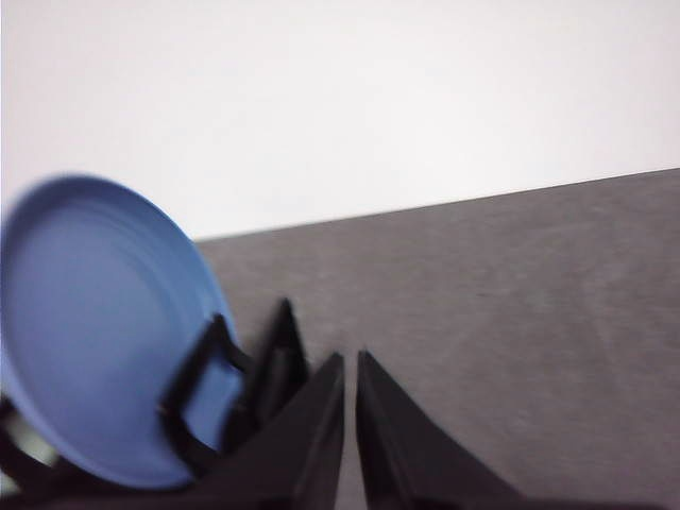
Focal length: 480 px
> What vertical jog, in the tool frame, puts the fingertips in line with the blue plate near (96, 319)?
It's 79 millimetres down.
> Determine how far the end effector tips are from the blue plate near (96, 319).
About 247 millimetres straight-line.
